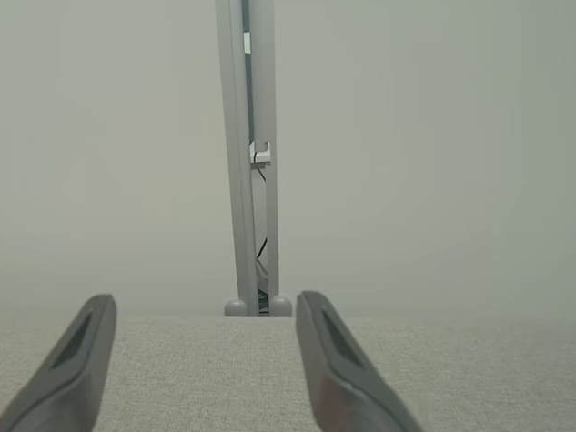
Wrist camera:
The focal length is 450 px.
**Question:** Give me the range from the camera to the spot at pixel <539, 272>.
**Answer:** Maybe 75.0 centimeters.

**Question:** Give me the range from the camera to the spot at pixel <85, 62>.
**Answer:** Maybe 63.5 centimeters.

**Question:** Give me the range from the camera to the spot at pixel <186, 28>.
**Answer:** Maybe 63.4 centimeters.

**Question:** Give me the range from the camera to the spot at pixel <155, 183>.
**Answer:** Maybe 69.6 centimeters.

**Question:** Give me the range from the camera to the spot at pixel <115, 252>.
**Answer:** Maybe 72.5 centimeters.

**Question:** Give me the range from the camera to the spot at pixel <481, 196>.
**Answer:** Maybe 71.5 centimeters.

